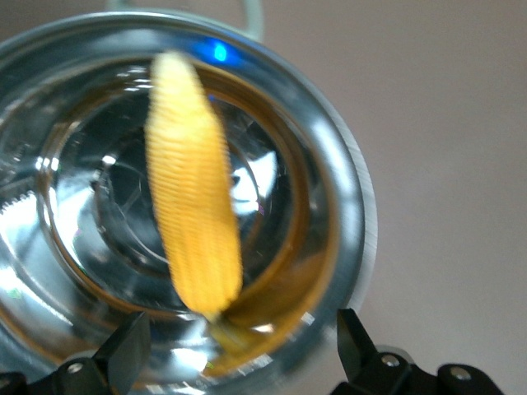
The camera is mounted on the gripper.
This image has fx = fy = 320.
| the corn located at [193, 214] along-axis offset from the jaw tips | 82 millimeters |
| the corn located at [193, 214] left/right from fingers | 42 millimeters to the left |
| EE-frame vertical error the corn located at [193, 214] | 39 millimeters up |
